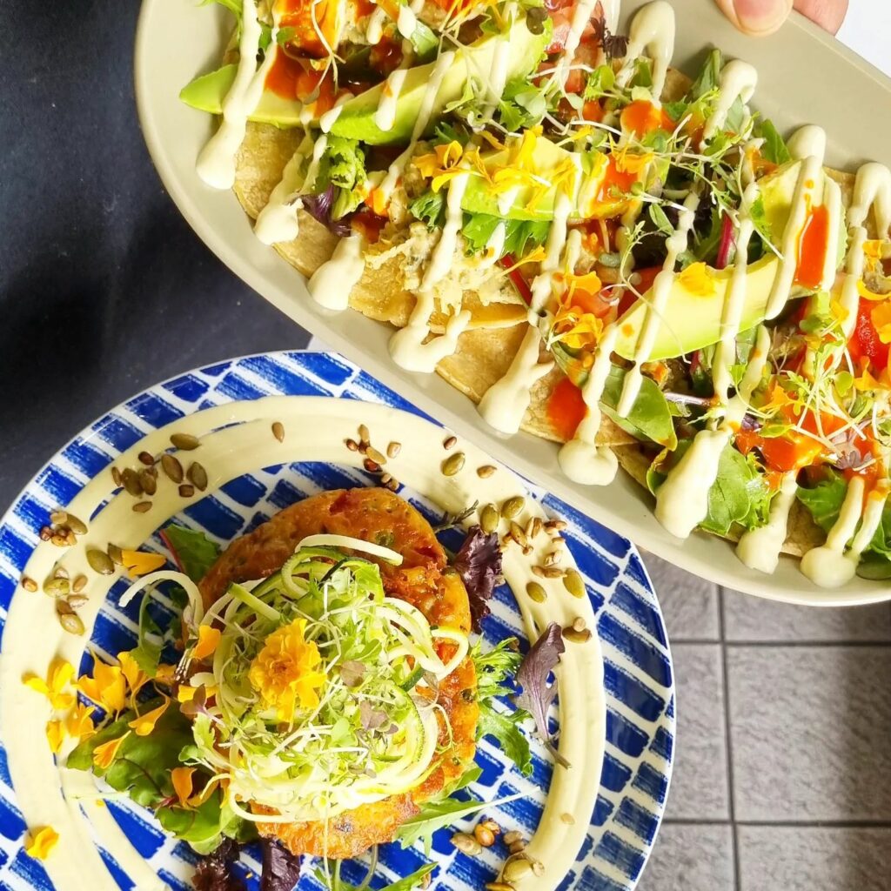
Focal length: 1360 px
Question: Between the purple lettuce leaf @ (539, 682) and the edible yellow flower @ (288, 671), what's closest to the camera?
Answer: The edible yellow flower.

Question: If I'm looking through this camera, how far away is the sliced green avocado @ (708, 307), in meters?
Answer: Approx. 0.482 meters.

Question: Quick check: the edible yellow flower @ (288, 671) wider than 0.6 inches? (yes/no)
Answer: Yes.

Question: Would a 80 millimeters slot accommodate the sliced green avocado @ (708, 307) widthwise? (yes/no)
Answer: Yes.

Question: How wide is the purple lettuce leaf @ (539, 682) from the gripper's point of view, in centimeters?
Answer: Approx. 1.7 centimeters.

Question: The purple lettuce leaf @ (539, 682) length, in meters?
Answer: Approx. 0.060 meters.

